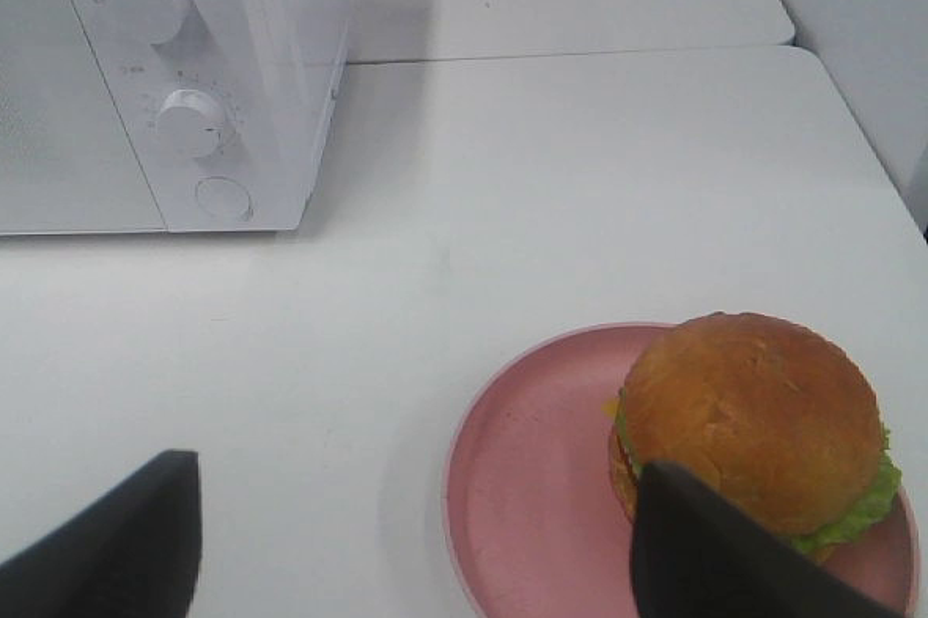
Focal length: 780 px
[request] How far does the arm still need to advance before the fingertips are even with the pink plate @ (x=535, y=507)? A rough figure will do. Write numbers in words.
[reply] Two hundred twenty-six millimetres
[request] I need to center on the pink plate @ (x=535, y=507). Shift left or right?
[reply] Right
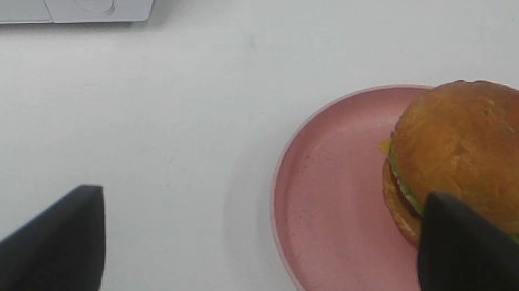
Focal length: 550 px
[request] How far does the arm still need to advance before the fingertips are even with the burger? A rough figure will do. Write numbers in words.
[reply] One hundred fifty-five millimetres
[request] I need to center on the burger. Shift left or right?
[reply] Right
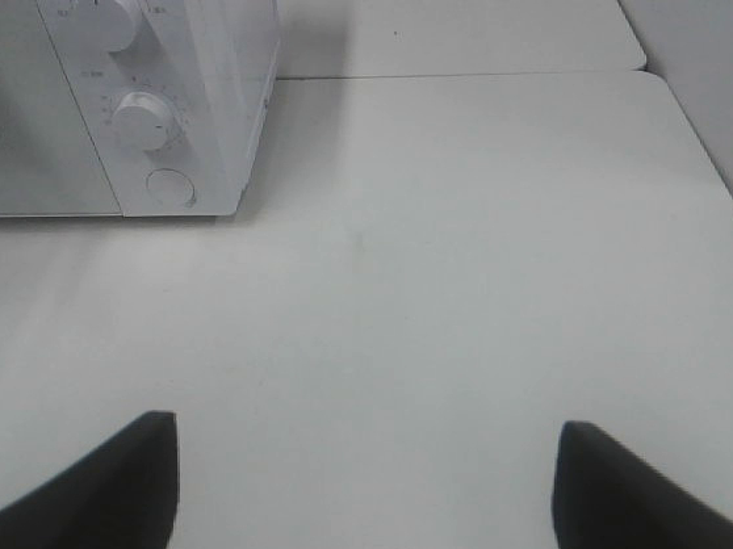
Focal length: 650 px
[request] How far does the arm still need to advance before the fingertips are even with the microwave @ (x=189, y=79)? A rough figure will do. Write numbers in words.
[reply] Three hundred sixty-seven millimetres
[request] I need to center on the microwave @ (x=189, y=79). Shift left or right?
[reply] Left
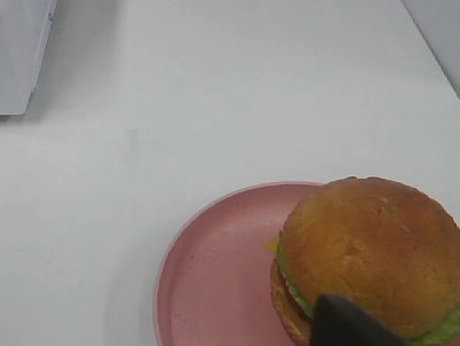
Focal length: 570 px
[request] How far does the arm still need to advance before the fingertips are even with the burger? A rough figure will do. Write numbers in words.
[reply] One hundred fifty-five millimetres
[request] I need to center on the pink plate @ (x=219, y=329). Shift left or right?
[reply] Right
